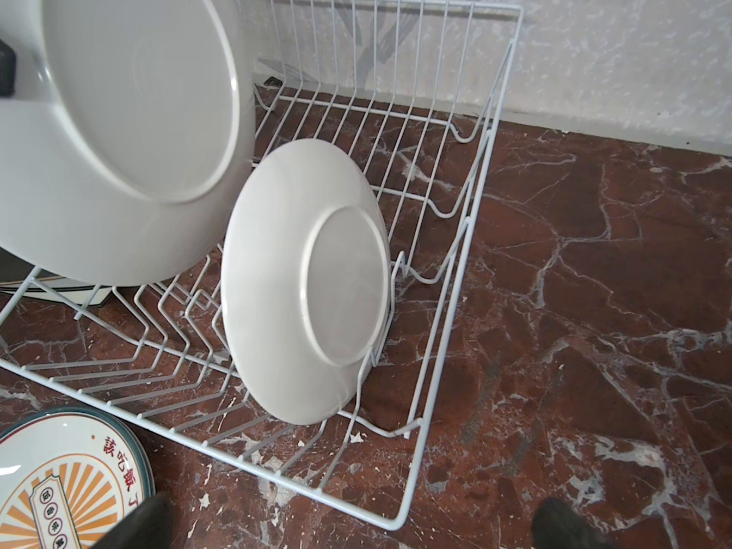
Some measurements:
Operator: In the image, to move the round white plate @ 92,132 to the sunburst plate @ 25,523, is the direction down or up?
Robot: Down
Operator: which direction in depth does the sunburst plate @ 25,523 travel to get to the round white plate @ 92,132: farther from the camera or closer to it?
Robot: Closer
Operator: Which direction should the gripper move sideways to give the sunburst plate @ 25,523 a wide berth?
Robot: Right
